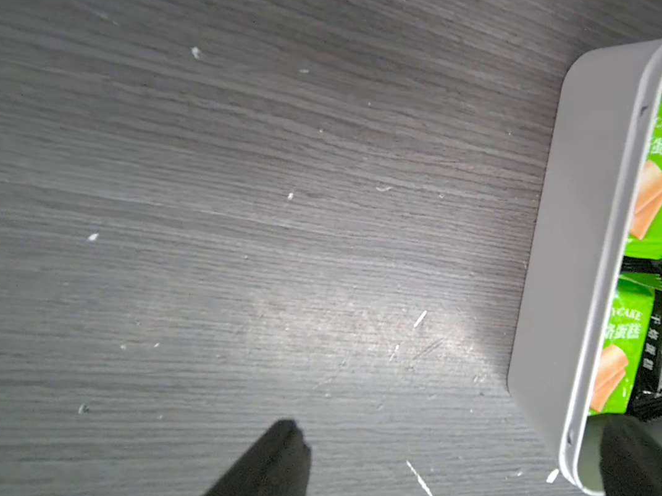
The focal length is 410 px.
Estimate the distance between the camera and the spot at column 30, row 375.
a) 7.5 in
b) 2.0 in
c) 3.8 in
a)

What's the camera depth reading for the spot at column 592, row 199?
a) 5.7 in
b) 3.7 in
a)

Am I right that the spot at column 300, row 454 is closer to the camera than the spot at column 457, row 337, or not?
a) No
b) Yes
b)

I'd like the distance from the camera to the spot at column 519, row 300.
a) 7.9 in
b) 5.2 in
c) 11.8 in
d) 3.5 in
a)

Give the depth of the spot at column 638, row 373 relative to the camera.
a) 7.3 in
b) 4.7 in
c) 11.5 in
a)

